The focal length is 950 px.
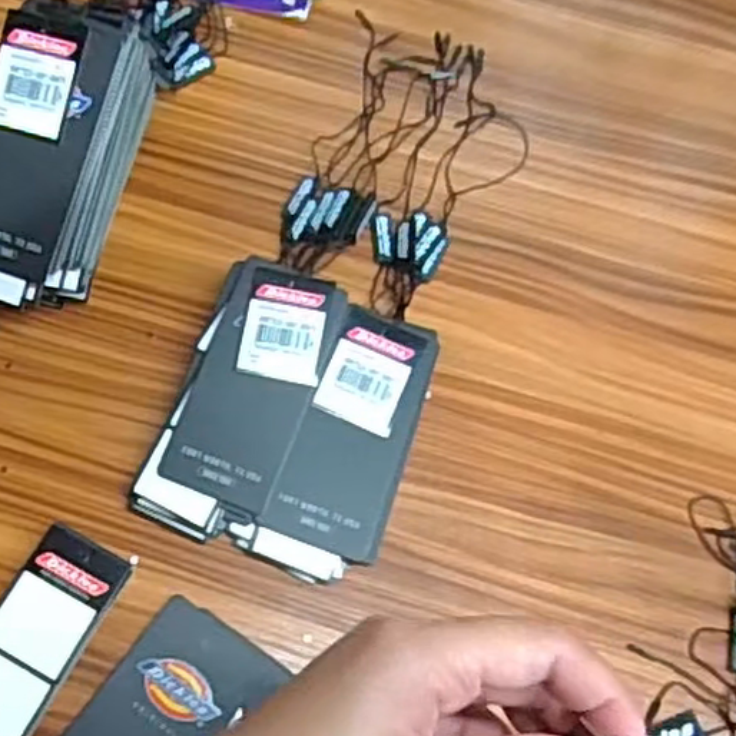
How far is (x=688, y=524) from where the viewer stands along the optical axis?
0.440 meters

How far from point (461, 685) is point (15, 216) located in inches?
10.84

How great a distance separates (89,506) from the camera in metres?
0.397

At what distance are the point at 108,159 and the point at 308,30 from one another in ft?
0.547

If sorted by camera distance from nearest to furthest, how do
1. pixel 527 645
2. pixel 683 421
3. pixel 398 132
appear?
pixel 527 645 < pixel 683 421 < pixel 398 132

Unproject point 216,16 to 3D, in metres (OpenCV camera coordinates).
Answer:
(-0.083, -0.191, 0.519)

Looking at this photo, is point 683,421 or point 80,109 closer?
point 80,109

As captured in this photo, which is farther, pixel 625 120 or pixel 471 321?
pixel 625 120

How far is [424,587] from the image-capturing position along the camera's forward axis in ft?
1.334

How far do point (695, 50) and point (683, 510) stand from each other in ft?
0.874

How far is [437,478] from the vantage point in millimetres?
427

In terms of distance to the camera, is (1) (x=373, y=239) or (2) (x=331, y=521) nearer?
(2) (x=331, y=521)

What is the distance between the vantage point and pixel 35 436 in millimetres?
406

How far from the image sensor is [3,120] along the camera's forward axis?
393 mm

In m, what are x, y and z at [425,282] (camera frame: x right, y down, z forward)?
(0.027, -0.041, 0.471)

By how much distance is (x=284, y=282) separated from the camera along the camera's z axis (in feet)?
1.401

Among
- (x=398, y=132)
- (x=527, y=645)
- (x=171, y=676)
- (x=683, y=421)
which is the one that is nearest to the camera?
(x=527, y=645)

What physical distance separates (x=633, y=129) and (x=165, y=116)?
24.7 centimetres

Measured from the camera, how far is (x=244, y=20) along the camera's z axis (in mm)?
523

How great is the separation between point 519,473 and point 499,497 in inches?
0.60

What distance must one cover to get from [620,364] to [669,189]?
0.108 m

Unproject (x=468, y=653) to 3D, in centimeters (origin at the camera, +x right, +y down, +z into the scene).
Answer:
(2.5, 7.3, 24.3)

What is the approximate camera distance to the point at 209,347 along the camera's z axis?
41.5cm
